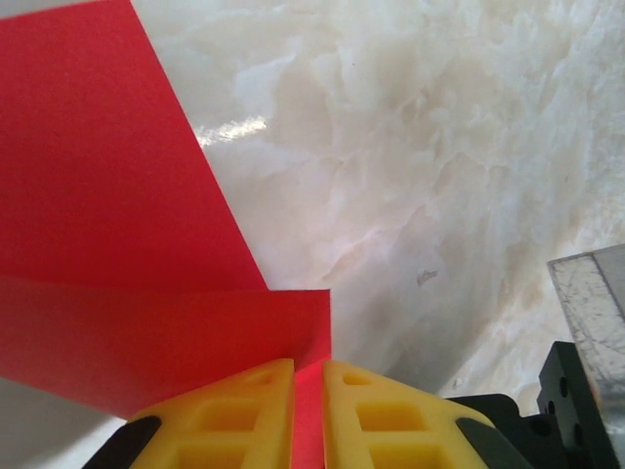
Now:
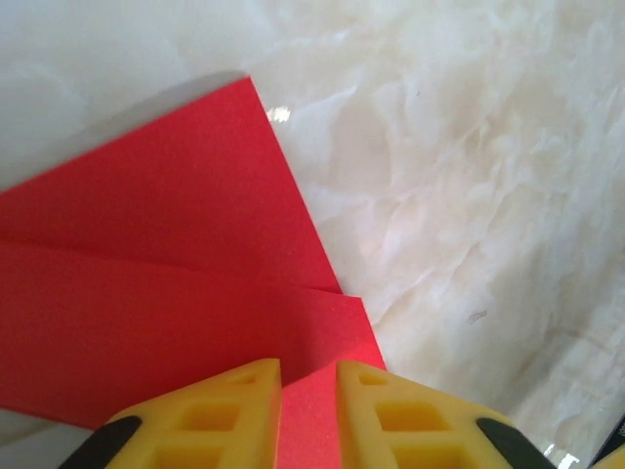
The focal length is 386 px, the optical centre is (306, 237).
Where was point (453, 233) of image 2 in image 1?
[397, 194]
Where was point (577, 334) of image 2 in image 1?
[530, 303]
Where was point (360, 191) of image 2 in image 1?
[304, 148]
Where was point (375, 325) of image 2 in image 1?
[326, 276]
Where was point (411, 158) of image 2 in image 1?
[351, 122]
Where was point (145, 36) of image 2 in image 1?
out of view
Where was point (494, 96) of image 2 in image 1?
[427, 71]
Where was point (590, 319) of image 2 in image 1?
[542, 290]
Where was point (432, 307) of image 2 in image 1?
[381, 263]
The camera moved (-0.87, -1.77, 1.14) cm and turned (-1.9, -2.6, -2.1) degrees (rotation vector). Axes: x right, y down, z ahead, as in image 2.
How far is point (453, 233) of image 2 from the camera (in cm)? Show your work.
Same point in image 1: (397, 194)
Lens distortion: small
Corrected for the turn = (397, 194) rotated by (1.9, 2.6, 2.1) degrees = (418, 184)
Parallax in y = 184 − 233 = -49 px
Pixels from centre = 184 − 237 = -53 px
Depth = (focal length × move down − pixels from centre × move ahead) / parallax = (386 × (-1.77) − (-53) × 1.14) / (-49) = (-683.22 − (-60.42)) / (-49) = -622.8 / (-49) = 12.7 cm
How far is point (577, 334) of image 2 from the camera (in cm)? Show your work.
Same point in image 1: (530, 303)
Lens distortion: small
Corrected for the turn = (530, 303) rotated by (1.9, 2.6, 2.1) degrees = (550, 300)
Parallax in y = 300 − 334 = -34 px
Pixels from centre = 300 − 237 = 63 px
Depth = (focal length × move down − pixels from centre × move ahead) / parallax = (386 × (-1.77) − 63 × 1.14) / (-34) = (-683.22 − 71.82) / (-34) = -755.04 / (-34) = 22.2 cm
